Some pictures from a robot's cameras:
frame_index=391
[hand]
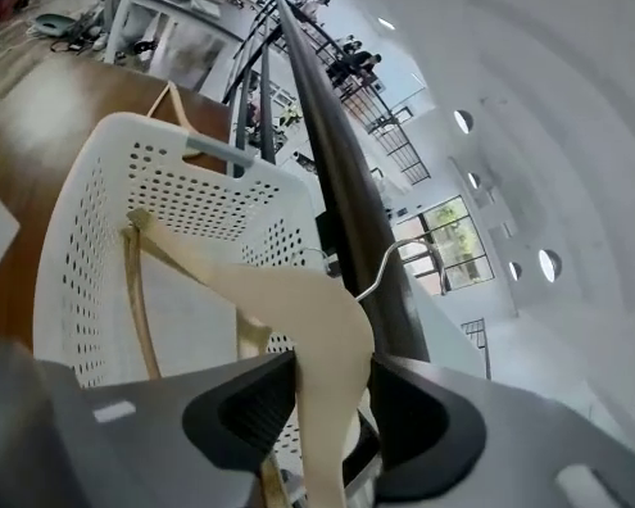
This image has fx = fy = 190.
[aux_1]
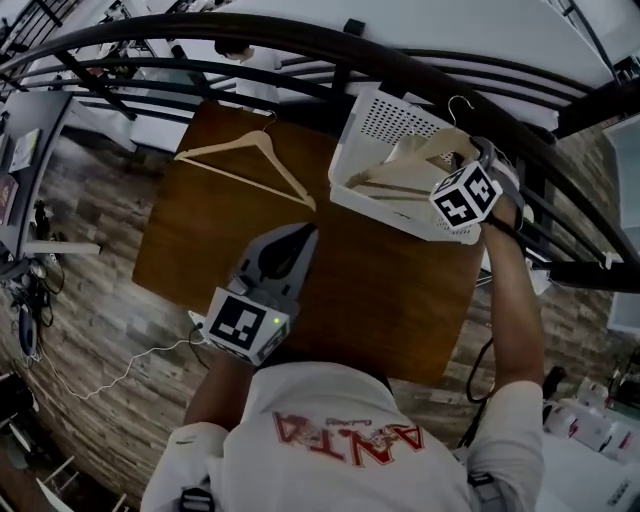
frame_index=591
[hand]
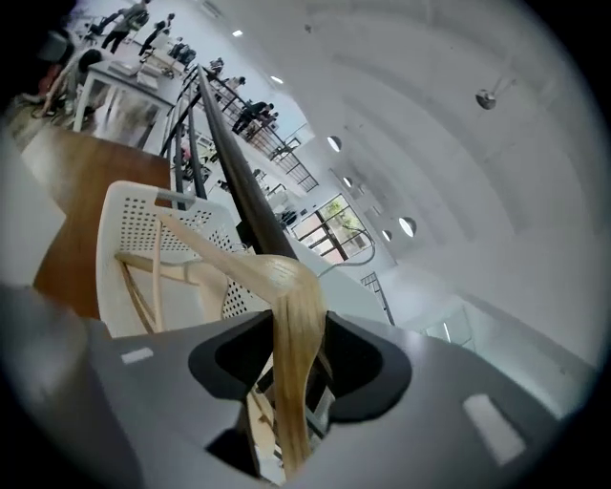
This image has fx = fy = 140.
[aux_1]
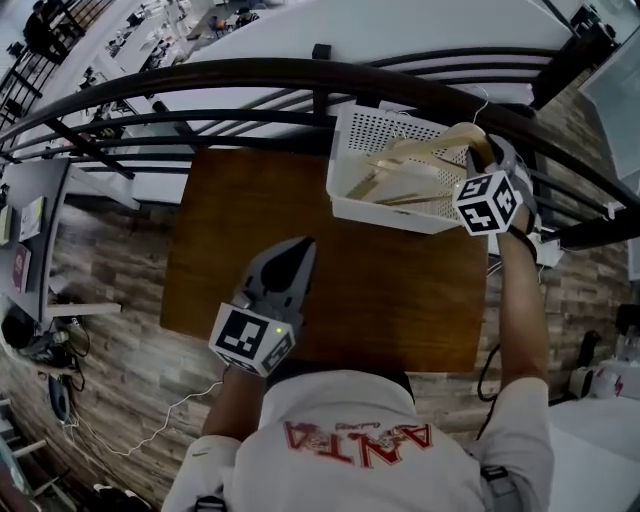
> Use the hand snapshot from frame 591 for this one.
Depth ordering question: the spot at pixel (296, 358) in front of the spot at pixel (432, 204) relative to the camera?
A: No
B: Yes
B
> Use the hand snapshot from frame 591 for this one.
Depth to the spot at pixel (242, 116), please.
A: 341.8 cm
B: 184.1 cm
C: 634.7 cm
A
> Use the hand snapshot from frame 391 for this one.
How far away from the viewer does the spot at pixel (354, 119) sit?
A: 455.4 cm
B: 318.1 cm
A
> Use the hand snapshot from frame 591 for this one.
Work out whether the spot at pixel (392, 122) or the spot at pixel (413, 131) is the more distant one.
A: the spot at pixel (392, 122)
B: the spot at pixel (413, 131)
A
